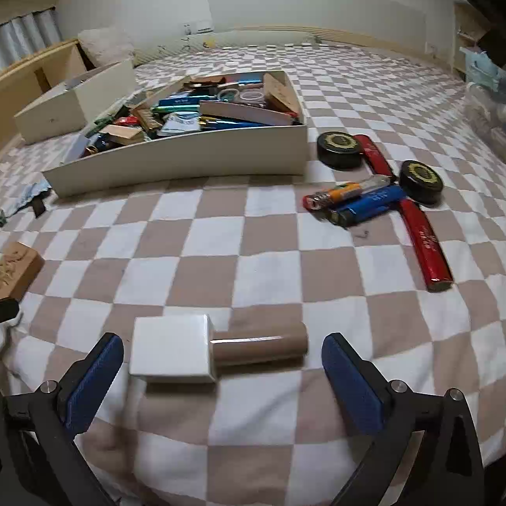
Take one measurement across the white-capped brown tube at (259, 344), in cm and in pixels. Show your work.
Physical size: about 1.6 cm
Edge pixels: (258, 328), (261, 362)
Size in pixels = sqrt((261 - 258)^2 + (362 - 328)^2) = 34 px
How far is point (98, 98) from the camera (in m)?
0.427
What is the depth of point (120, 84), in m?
0.481
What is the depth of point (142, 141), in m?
0.209
